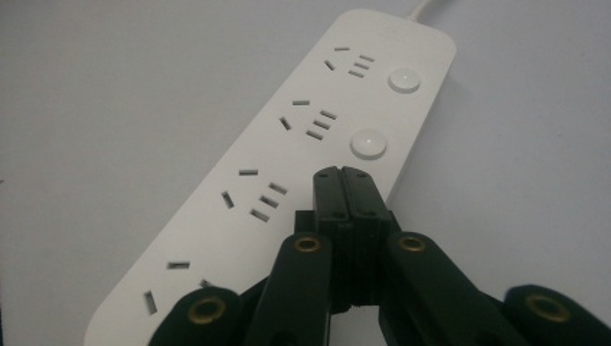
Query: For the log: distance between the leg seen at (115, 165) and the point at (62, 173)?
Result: I can't spot any leg.
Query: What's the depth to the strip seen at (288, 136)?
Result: Around 13.6 cm
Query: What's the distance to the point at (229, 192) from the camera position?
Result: Around 12.2 cm
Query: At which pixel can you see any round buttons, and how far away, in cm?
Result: (368, 143), 13.1 cm
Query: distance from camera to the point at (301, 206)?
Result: Around 11.9 cm
